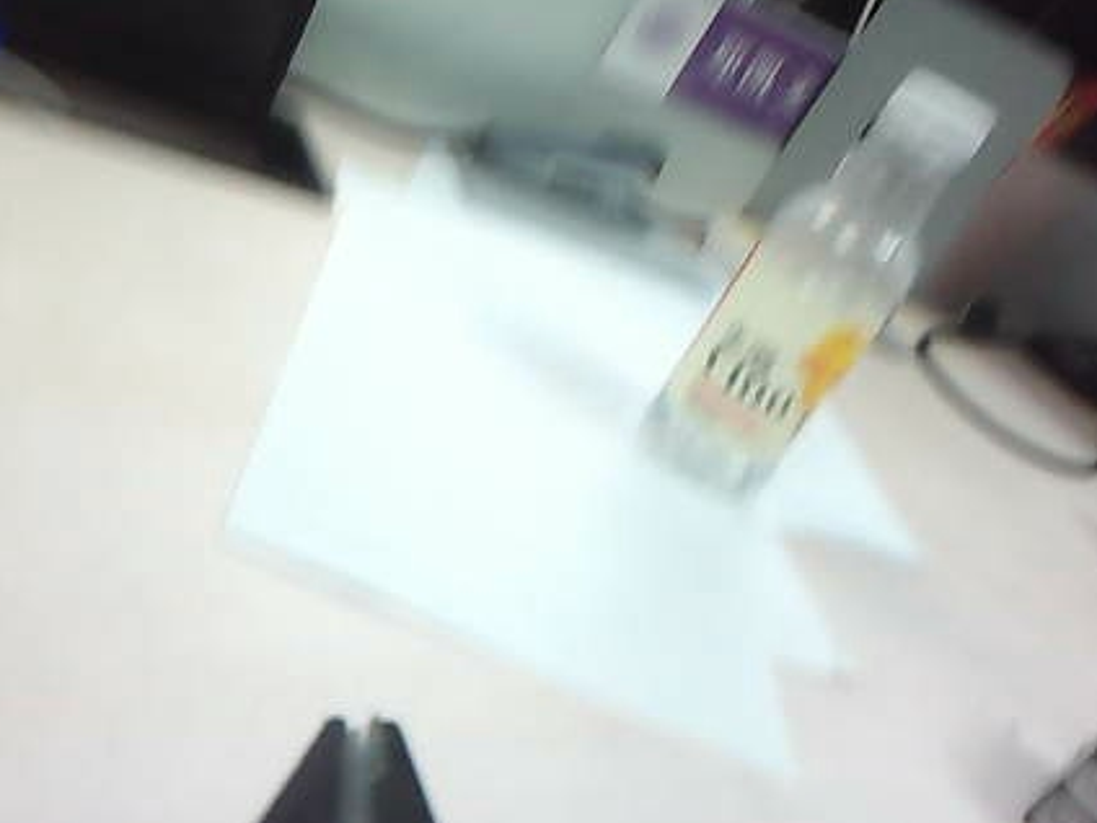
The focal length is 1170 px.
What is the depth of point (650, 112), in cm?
79.8
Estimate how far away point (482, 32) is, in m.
0.737
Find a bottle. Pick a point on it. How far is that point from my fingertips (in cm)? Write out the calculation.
Where the fingertips would meet: at (360, 734), depth ≈ 9.5 cm
Bottle: at (829, 273), depth ≈ 48.8 cm
Ahead = object depth - fingertip depth = 48.8 - 9.5 = 39.3 cm
Right of the fingertips ≈ 15.7 cm
Down from the fingertips ≈ -3.4 cm
Total distance = √(ahead² + right² + down²) = √(39.3² + 15.7² + (-3.4)²) = 42.5 cm
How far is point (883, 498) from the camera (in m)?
0.621
